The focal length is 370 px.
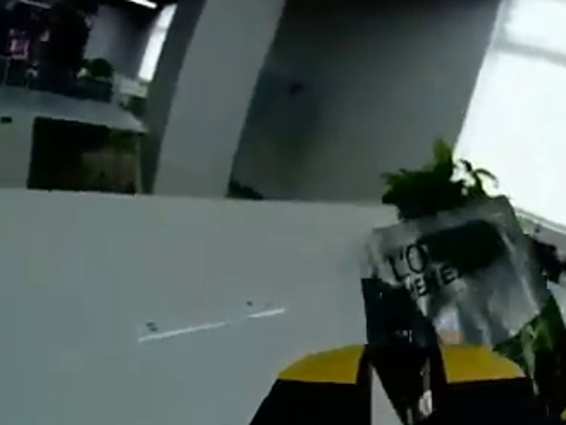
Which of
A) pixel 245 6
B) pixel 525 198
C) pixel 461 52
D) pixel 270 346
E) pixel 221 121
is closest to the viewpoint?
pixel 270 346

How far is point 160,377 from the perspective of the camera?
1.364ft

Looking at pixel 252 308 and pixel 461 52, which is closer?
pixel 252 308

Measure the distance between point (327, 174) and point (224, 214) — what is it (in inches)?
80.13

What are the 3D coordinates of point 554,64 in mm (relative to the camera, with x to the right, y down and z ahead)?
(1739, -997, 1771)

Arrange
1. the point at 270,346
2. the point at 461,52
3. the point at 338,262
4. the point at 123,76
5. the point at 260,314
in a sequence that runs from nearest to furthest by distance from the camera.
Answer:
the point at 270,346
the point at 260,314
the point at 338,262
the point at 461,52
the point at 123,76

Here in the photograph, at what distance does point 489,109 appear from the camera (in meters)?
2.117

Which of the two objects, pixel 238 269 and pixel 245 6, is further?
pixel 245 6

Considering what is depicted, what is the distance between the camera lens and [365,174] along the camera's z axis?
2781 millimetres

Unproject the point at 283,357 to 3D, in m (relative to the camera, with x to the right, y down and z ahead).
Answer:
(-0.010, 0.214, 0.520)

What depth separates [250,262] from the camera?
816 mm

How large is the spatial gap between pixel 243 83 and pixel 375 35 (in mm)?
1155

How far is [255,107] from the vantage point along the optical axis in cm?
357.0

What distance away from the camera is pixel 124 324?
19.36 inches

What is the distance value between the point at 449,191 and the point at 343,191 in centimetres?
195.0

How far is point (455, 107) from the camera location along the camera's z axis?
2271mm

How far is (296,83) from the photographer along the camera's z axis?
3227 millimetres

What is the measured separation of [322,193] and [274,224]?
1984mm

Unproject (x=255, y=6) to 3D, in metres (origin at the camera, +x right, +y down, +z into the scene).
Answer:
(-0.301, -1.542, 2.482)

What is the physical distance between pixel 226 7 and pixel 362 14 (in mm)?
1212

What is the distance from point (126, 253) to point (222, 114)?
7.546 ft

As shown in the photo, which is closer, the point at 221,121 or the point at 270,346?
the point at 270,346

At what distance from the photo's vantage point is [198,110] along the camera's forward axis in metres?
2.666
